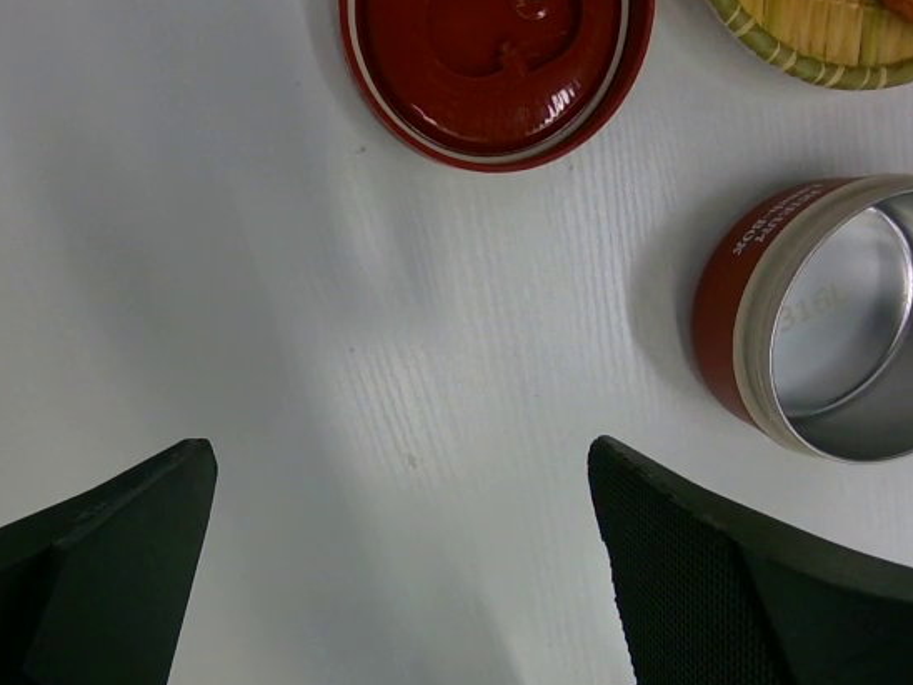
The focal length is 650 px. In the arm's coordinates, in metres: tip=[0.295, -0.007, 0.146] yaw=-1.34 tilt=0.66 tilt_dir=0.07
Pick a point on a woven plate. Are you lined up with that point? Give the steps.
Woven plate: at (825, 35)
Going straight down, the gripper lands at: (362, 347)
Offset right in the picture ≈ 0.183 m
Offset up in the picture ≈ 0.121 m
Picture right, in the arm's axes = (cos(yaw), sin(yaw)) = (cos(-1.34), sin(-1.34)) = (0.229, -0.973)
Picture up, in the arm's axes = (-sin(yaw), cos(yaw)) = (0.973, 0.229)
Move = offset right × picture right + offset up × picture up = 0.183 × (0.229, -0.973) + 0.121 × (0.973, 0.229) = (0.160, -0.150) m
New position = tip + move = (0.295, -0.007) + (0.160, -0.150) = (0.455, -0.157) m
Distance to move = √(0.160² + (-0.150)²) = 0.219 m
Lined up (within 0.02 m)? 0.219 ≥ 0.02, so no
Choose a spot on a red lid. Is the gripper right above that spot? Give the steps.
Red lid: at (492, 69)
Going straight down, the gripper lands at: (362, 347)
Offset right in the picture ≈ 0.053 m
Offset up in the picture ≈ 0.110 m
Picture right, in the arm's axes = (cos(yaw), sin(yaw)) = (cos(-1.34), sin(-1.34)) = (0.229, -0.973)
Picture up, in the arm's axes = (-sin(yaw), cos(yaw)) = (0.973, 0.229)
Move = offset right × picture right + offset up × picture up = 0.053 × (0.229, -0.973) + 0.110 × (0.973, 0.229) = (0.119, -0.026) m
New position = tip + move = (0.295, -0.007) + (0.119, -0.026) = (0.414, -0.033) m
Distance to move = √(0.119² + (-0.026)²) = 0.122 m
Lined up (within 0.02 m)? 0.122 ≥ 0.02, so no
